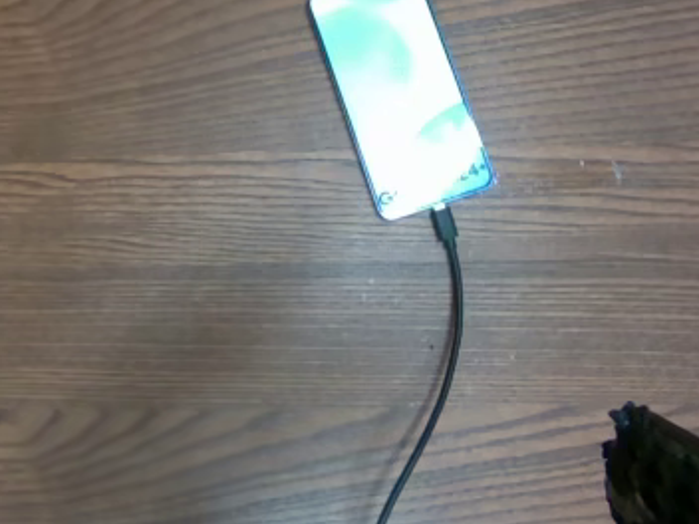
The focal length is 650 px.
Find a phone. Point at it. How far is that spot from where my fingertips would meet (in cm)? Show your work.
Where the fingertips would meet: pixel (257, 448), depth ≈ 9.5 cm
Phone: pixel (410, 118), depth ≈ 40.9 cm
Forward = object depth − fingertip depth = 40.9 − 9.5 = 31.4 cm
Right of the fingertips ≈ 9.4 cm
Down from the fingertips ≈ -9.8 cm
Total distance = √(forward² + right² + down²) = √(31.4² + 9.4² + (-9.8)²) = 34.2 cm
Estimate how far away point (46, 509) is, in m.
0.411
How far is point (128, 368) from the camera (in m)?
0.415
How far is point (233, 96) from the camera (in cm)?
42.6
